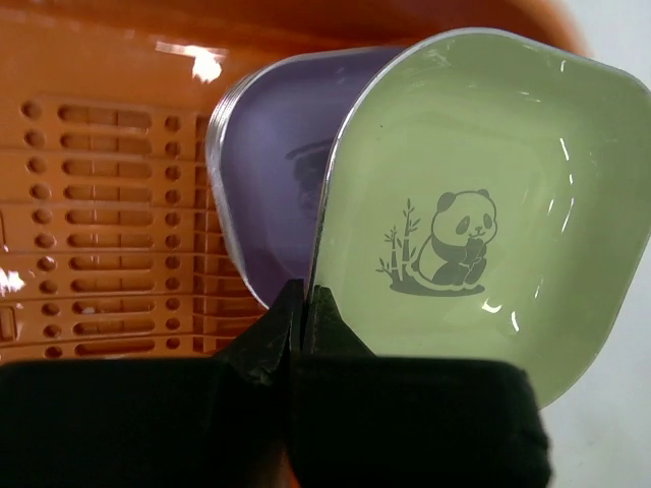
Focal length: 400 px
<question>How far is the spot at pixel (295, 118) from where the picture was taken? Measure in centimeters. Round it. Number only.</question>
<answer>21</answer>
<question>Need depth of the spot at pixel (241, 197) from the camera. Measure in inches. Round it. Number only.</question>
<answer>9</answer>
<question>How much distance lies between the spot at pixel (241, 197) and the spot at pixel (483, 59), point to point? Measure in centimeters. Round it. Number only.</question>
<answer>13</answer>
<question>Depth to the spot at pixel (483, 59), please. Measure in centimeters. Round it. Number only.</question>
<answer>14</answer>
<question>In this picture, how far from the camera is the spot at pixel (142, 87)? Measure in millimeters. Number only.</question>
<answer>241</answer>
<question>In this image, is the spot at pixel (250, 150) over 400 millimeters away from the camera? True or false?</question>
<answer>False</answer>
